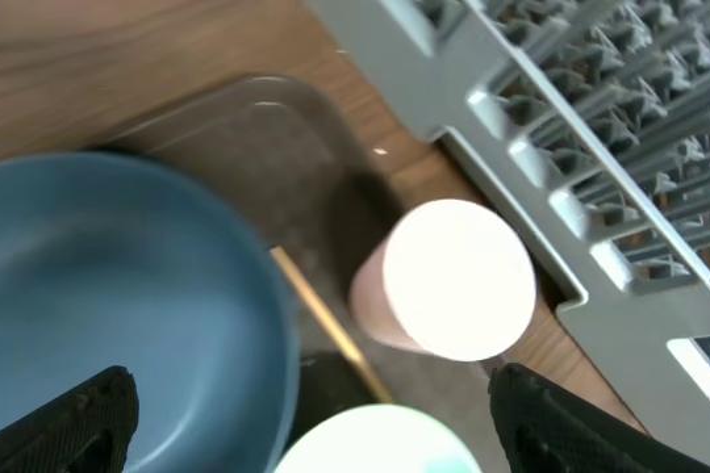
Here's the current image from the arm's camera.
Which way to the pinkish-white cup @ (452, 281) from the tool tip, left or right? Tell me briefly.
Answer: My answer: right.
how far from the dark blue plate @ (59, 289) are the gripper tips right now
Give it in centimetres. Tell me briefly.
Answer: 19.2 centimetres, roughly.
How far forward of the tool tip is the pinkish-white cup @ (452, 281), along the tool axis, in centimetres? Tell me briefly.
Answer: Approx. 9.9 centimetres.
